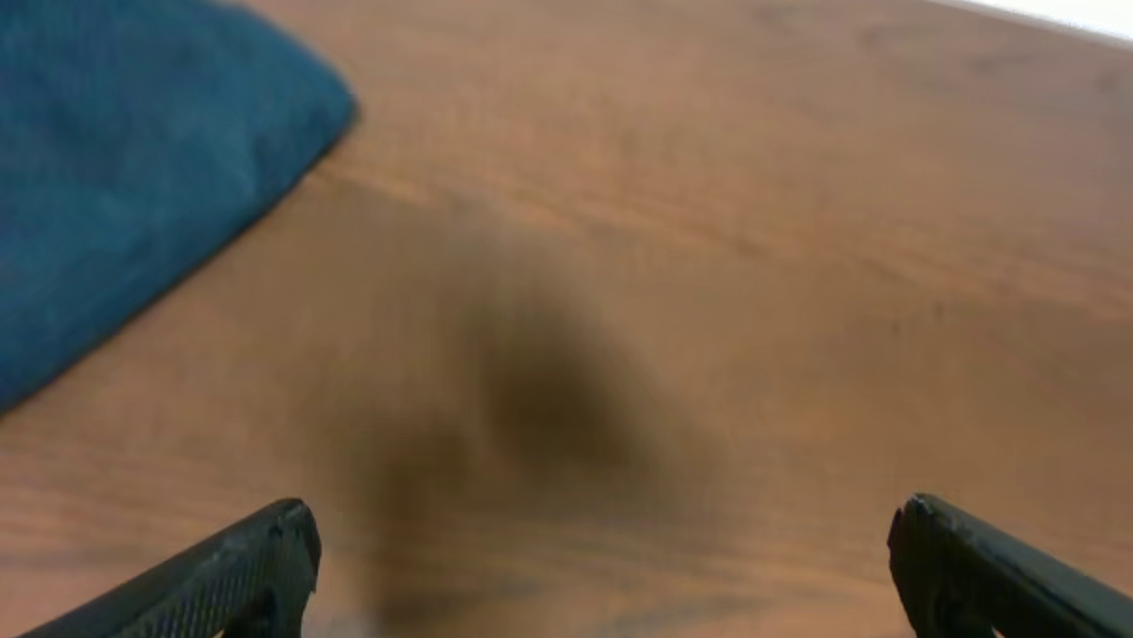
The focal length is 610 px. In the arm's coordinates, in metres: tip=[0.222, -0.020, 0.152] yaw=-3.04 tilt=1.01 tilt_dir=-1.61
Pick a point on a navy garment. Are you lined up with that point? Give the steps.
Navy garment: pixel (174, 111)
Spot straight below the gripper: (507, 616)
Offset right in the picture ≈ -0.174 m
Offset up in the picture ≈ 0.199 m
Picture right, in the arm's axes = (cos(yaw), sin(yaw)) = (cos(-3.04), sin(-3.04)) = (-0.995, -0.101)
Picture up, in the arm's axes = (-sin(yaw), cos(yaw)) = (0.101, -0.995)
Move = offset right × picture right + offset up × picture up = -0.174 × (-0.995, -0.101) + 0.199 × (0.101, -0.995) = (0.193, -0.180) m
Goal = tip + move = (0.222, -0.020) + (0.193, -0.180) = (0.415, -0.200) m
Length of the move = √(0.193² + (-0.180)²) = 0.264 m
Lined up (within 0.02 m)? 0.264 ≥ 0.02, so no
